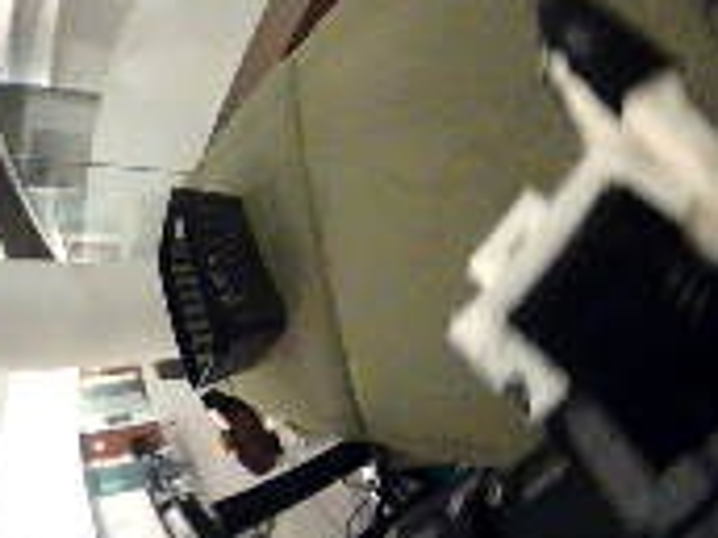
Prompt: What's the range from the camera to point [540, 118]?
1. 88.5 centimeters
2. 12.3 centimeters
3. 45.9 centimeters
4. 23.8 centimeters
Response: 4.

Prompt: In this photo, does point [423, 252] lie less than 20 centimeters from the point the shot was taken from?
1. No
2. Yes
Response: 1.

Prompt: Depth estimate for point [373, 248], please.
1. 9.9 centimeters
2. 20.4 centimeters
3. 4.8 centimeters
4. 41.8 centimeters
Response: 4.

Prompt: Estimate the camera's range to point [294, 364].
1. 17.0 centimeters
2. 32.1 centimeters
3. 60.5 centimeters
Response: 3.

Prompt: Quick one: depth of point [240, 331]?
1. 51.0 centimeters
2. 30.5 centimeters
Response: 1.

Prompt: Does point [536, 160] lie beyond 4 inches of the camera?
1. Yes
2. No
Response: 1.

